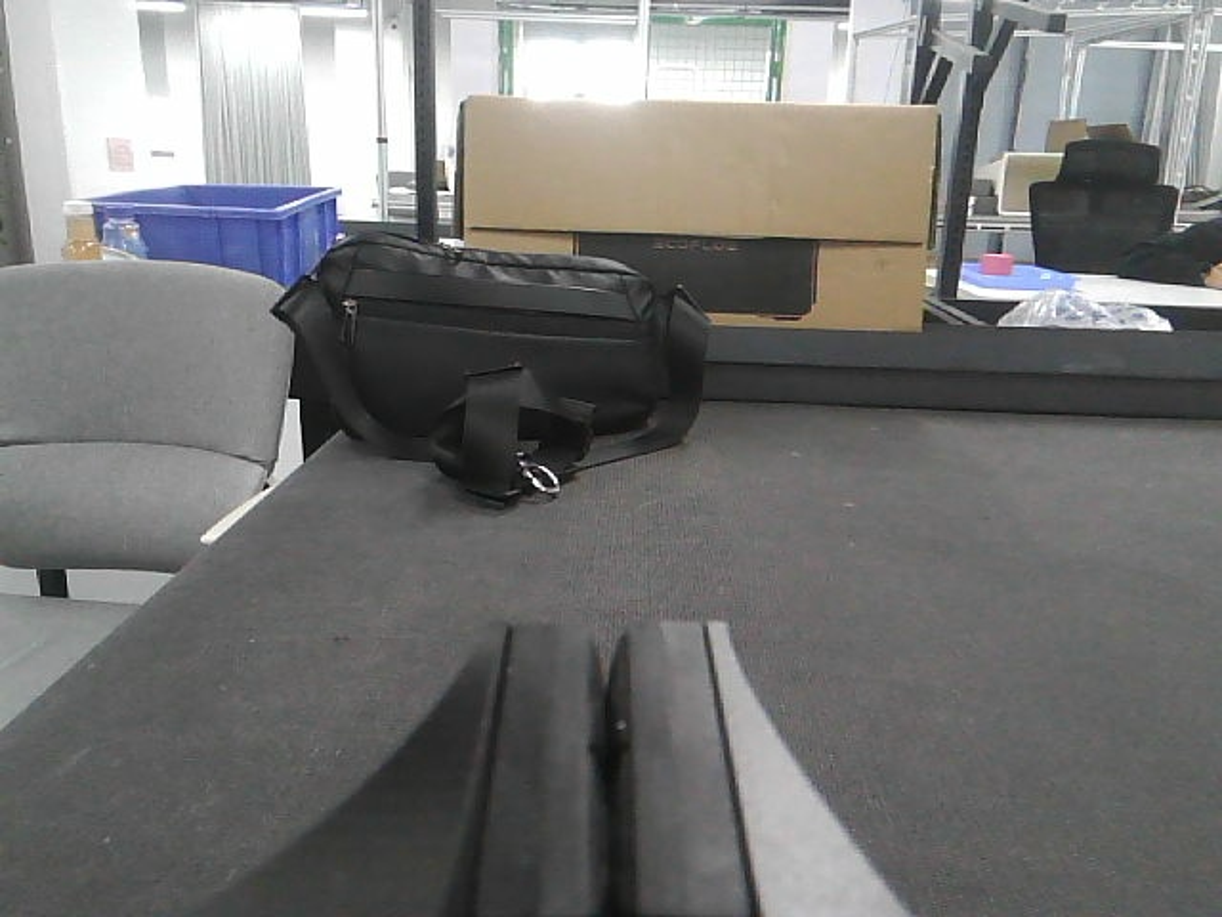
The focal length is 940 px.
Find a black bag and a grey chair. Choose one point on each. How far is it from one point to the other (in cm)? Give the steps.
Black bag: pixel (487, 352), depth: about 76.4 cm
Grey chair: pixel (115, 409), depth: about 117.8 cm
Offset in the image plane: about 50.9 cm
Depth offset = 117.8 - 76.4 = 41.4 cm
Total distance = sqrt(offset in the image plane^2 + depth offset^2) = sqrt(50.9^2 + 41.4^2) = 65.6 cm
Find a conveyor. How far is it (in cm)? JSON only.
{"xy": [917, 575], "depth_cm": 54.8}
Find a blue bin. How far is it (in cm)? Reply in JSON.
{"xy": [212, 228], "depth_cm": 143.2}
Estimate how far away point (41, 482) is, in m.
1.154
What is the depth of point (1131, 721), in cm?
41.2
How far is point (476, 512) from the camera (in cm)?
63.4
